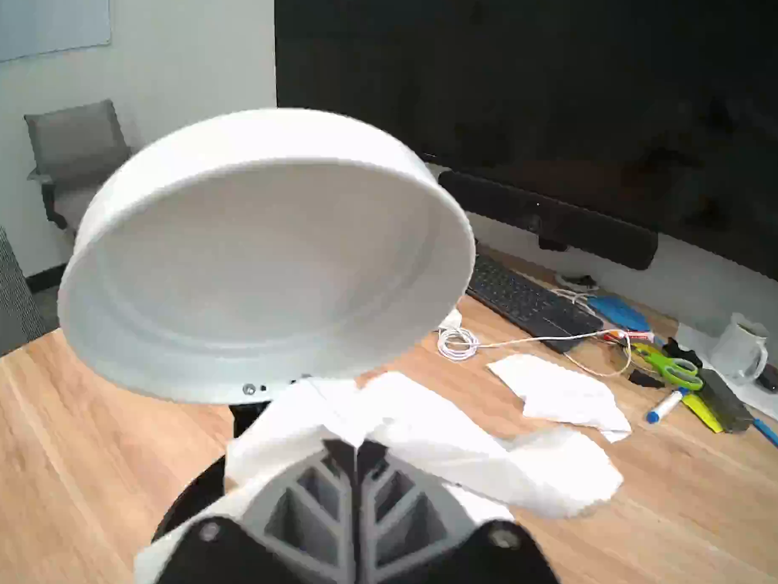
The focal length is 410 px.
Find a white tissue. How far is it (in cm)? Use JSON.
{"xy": [553, 393], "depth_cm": 59.4}
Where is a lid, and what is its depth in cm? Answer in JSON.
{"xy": [264, 248], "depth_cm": 19.4}
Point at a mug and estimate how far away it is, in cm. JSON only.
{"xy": [738, 356], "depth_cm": 64.8}
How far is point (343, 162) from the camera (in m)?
0.111
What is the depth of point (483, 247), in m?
1.070
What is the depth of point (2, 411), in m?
0.520
